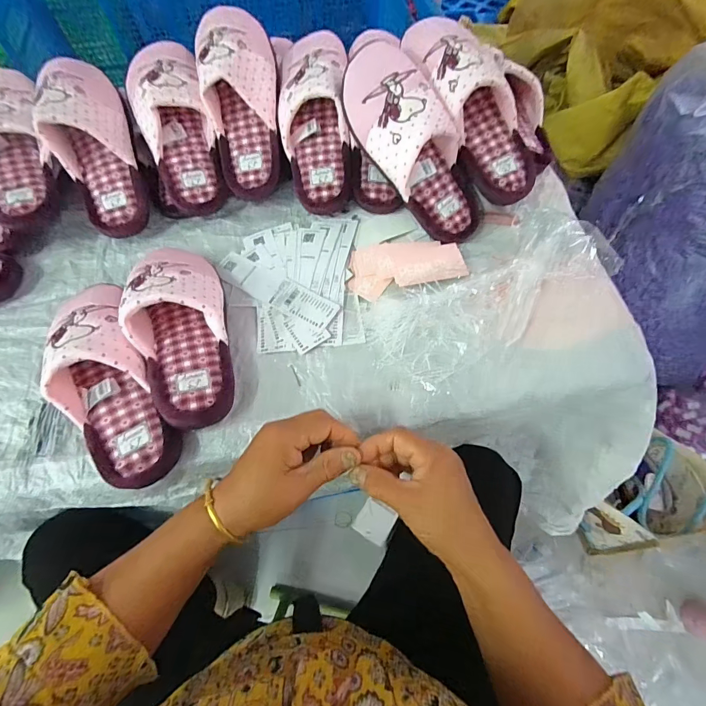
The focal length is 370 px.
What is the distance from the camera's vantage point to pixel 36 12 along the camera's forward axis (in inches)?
37.03

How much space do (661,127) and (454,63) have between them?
1.804 feet

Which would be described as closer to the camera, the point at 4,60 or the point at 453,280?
the point at 453,280

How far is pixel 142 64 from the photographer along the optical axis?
1.695ft

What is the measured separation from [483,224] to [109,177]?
0.53 m

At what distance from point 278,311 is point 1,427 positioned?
33.5 cm

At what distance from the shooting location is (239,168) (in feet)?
1.75

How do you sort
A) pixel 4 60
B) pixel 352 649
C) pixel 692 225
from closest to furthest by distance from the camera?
1. pixel 352 649
2. pixel 692 225
3. pixel 4 60

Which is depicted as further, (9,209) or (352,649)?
(9,209)

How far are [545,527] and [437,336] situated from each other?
47.8cm

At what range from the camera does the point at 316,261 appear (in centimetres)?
51.0

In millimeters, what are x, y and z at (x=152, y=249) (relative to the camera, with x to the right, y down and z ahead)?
(-288, -149, 537)

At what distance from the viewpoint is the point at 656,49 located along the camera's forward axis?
87.8cm

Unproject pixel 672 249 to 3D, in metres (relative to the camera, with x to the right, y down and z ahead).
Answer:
(0.638, -0.206, 0.746)

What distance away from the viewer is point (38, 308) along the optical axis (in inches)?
19.76

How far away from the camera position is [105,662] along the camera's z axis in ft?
0.85

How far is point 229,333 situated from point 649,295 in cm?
85.1

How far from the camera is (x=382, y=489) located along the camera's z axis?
0.31 meters

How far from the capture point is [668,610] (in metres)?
0.76

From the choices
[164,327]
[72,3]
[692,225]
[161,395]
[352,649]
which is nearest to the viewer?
[352,649]

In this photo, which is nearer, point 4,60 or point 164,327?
point 164,327

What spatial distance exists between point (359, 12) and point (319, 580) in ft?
5.27

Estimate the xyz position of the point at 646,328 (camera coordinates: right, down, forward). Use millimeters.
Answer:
(648, -54, 824)
